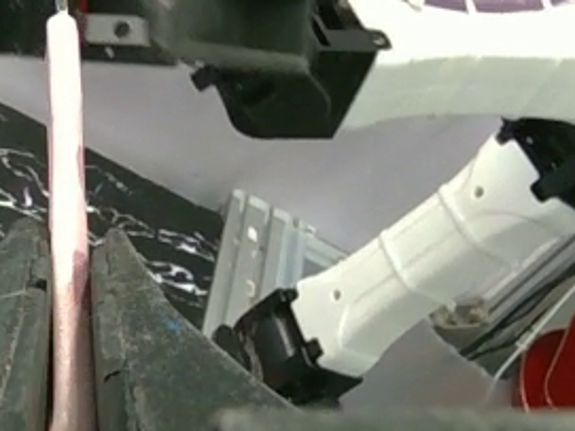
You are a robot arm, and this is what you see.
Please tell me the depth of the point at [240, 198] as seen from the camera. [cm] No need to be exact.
The z-distance from the camera to the point at [240, 198] is 98 centimetres.
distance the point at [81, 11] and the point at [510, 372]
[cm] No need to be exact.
Taking depth into account, the point at [81, 11] and the point at [510, 372] are 82 centimetres apart.
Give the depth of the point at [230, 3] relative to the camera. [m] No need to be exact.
The range from the camera to the point at [230, 3] is 0.25 metres.
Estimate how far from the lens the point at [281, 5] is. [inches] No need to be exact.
From where the picture was taken, the point at [281, 5] is about 11 inches away.
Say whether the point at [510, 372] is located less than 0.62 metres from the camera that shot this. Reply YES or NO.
NO
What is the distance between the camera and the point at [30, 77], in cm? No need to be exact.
The estimated depth of the point at [30, 77] from the camera is 89 centimetres.
